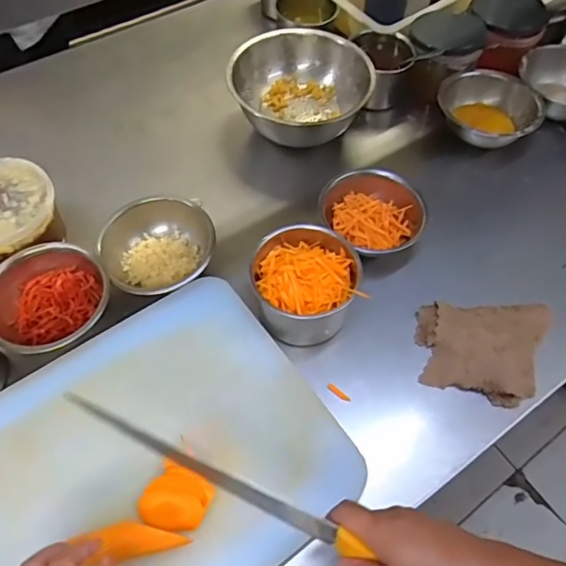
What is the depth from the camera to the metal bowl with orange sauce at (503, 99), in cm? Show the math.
Opposite edges: (438, 104), (543, 104)
Actual span parallel to the image plane ≈ 18.3 cm
Span in the image = 543 - 438 = 105 px
Focal length ≈ 510 px
Depth = focal length * actual span / span in the image = 510 * 18.3 / 105 = 88.9 cm
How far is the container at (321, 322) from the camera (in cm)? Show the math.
Opposite edges: (305, 224), (305, 347)
Actual span parallel to the image plane ≈ 16.2 cm
Span in the image = 347 - 224 = 123 px
Depth = focal length * actual span / span in the image = 510 * 16.2 / 123 = 67.2 cm
